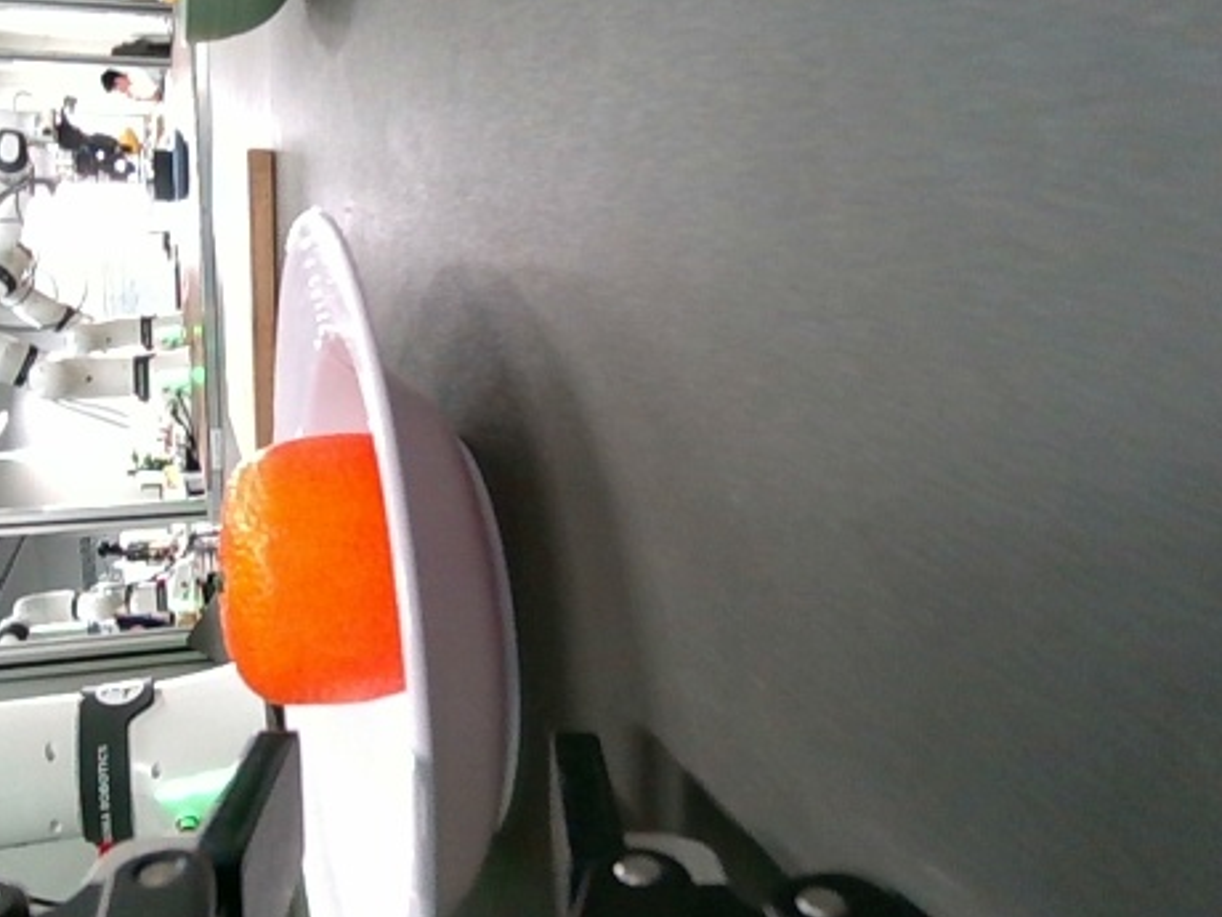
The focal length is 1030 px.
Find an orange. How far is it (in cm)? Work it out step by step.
Location: (304, 551)
Opposite edges: (293, 438), (317, 703)
Apparent size = √((317 - 293)² + (703 - 438)²) = 266 px
Real size ≈ 6.0 cm
Depth = focal length × real size / apparent size = 1030 × 6.0 / 266 = 23.2 cm
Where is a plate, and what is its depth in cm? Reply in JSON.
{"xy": [367, 889], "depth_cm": 27.3}
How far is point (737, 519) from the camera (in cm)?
13.5
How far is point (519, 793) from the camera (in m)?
0.225
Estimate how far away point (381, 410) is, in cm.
17.2
